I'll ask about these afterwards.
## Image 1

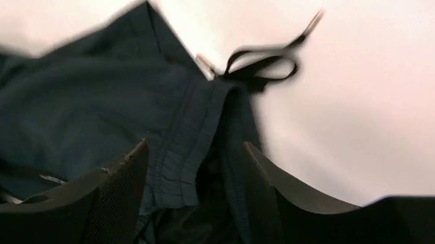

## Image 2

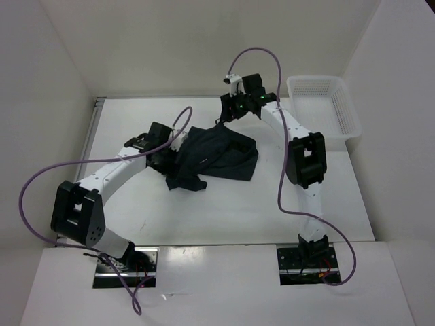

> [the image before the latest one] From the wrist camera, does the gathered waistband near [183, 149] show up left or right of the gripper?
left
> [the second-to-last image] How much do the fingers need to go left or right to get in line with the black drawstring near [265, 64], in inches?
2.4 right
